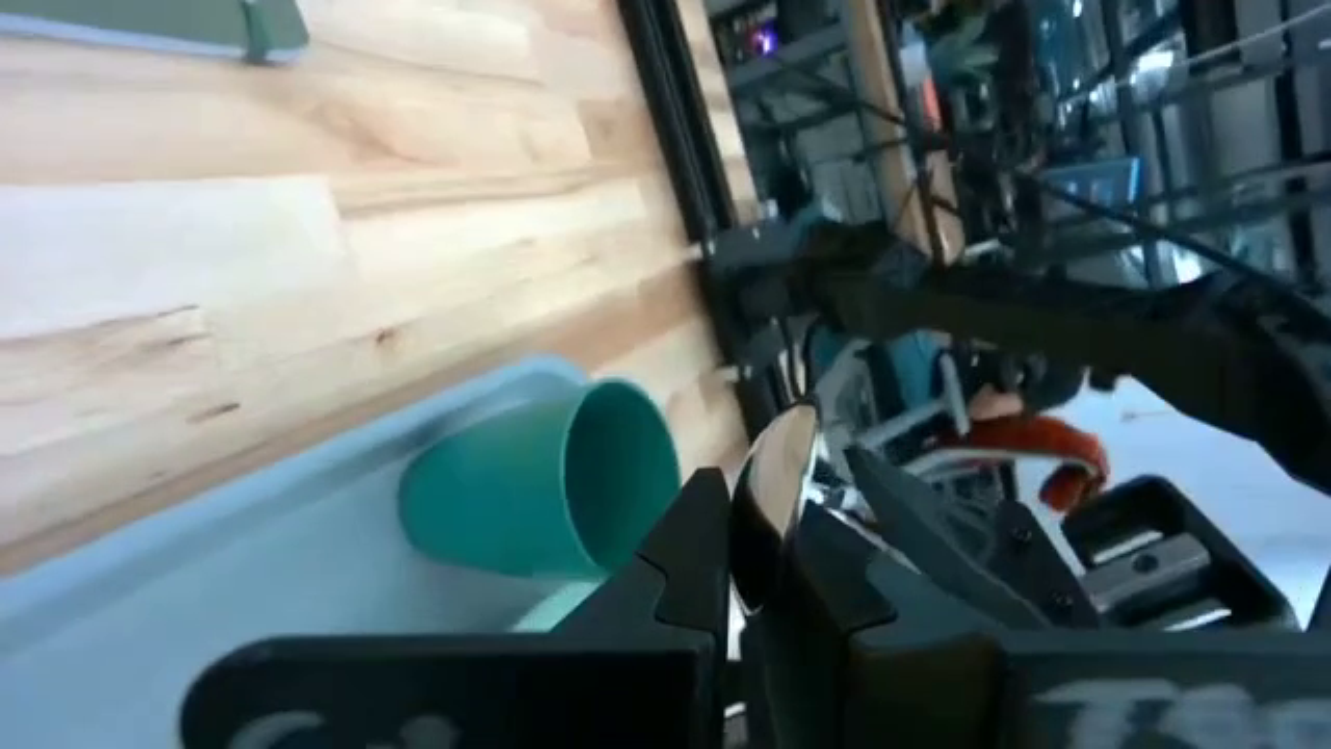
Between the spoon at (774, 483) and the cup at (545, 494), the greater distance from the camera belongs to the cup.
